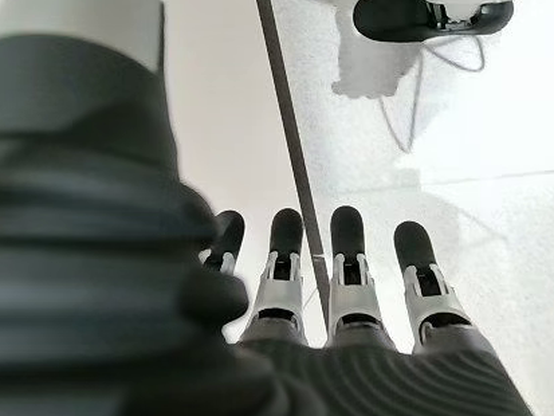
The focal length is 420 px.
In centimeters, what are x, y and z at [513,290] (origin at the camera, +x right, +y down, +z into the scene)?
(30.3, 10.3, 55.9)

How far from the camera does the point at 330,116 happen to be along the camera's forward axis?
22.86 inches

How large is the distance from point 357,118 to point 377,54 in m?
0.091

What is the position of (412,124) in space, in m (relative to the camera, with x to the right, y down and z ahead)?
(0.181, -0.111, 0.545)

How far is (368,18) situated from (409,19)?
0.055m

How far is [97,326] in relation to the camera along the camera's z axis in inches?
2.10

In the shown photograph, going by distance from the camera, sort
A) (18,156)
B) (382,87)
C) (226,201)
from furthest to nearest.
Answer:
1. (382,87)
2. (226,201)
3. (18,156)

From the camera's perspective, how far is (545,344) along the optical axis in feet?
1.839

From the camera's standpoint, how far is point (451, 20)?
460 millimetres

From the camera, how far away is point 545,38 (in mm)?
464

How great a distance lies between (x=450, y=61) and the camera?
1.663ft

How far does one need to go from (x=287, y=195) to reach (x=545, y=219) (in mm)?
321

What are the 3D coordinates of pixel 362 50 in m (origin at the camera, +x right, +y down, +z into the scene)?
(0.116, -0.212, 0.540)

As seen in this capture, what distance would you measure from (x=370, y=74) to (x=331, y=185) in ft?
0.548

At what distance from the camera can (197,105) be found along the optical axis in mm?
382

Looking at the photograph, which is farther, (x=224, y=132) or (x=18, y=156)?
(x=224, y=132)

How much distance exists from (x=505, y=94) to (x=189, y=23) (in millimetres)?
382

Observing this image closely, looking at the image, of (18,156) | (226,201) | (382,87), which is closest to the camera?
(18,156)

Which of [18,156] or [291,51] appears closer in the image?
[18,156]

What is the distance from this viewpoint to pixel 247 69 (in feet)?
1.540

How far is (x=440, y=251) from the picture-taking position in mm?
580

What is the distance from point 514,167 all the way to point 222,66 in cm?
37.9

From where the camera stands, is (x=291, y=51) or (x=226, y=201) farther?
(x=291, y=51)
